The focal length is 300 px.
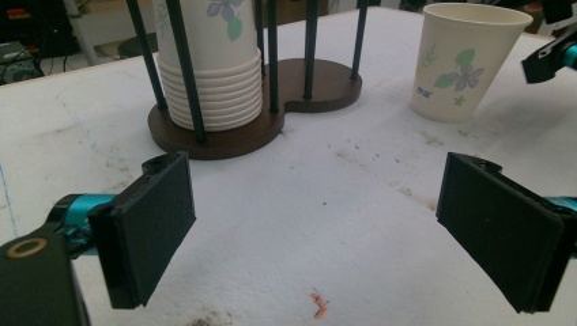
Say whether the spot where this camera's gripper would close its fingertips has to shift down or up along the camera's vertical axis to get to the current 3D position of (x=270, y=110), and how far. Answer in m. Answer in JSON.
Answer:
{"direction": "up", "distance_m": 0.049}

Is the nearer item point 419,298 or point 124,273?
point 124,273

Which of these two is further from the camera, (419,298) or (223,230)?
(223,230)

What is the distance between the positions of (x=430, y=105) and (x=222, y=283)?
0.21 metres

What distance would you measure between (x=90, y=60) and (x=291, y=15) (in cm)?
152.0

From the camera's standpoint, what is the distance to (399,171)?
0.648ft

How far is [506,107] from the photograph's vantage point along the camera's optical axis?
274 mm

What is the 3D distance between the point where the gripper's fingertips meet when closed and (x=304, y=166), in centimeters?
8.7

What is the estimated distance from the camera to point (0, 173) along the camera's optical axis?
0.626 feet

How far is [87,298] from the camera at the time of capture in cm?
12.3

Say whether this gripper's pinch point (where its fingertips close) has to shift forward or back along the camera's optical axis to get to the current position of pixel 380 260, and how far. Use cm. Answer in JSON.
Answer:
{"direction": "forward", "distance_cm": 3.1}

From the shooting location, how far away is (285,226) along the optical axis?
0.16 m

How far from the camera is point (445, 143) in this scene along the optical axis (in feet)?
0.74

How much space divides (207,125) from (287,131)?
6.3 centimetres

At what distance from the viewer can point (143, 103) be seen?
0.27 metres

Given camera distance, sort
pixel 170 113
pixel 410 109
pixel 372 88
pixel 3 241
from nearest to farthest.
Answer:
1. pixel 3 241
2. pixel 170 113
3. pixel 410 109
4. pixel 372 88

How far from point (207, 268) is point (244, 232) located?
0.03m

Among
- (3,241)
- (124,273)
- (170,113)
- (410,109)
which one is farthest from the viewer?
(410,109)

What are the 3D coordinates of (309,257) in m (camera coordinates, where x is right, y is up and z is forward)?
(0.010, -0.046, 0.145)

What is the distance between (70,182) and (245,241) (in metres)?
0.12

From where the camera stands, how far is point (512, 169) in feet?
0.66

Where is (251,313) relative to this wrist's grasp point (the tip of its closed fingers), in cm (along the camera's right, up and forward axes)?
(-2.5, -5.6, 1.0)

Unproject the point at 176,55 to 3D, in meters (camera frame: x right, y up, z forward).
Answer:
(-0.069, 0.066, 0.179)

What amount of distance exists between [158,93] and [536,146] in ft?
0.97

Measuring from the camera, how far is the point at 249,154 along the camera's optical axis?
21.0 centimetres

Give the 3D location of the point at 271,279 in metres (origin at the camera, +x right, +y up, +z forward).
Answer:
(-0.008, -0.053, 0.135)
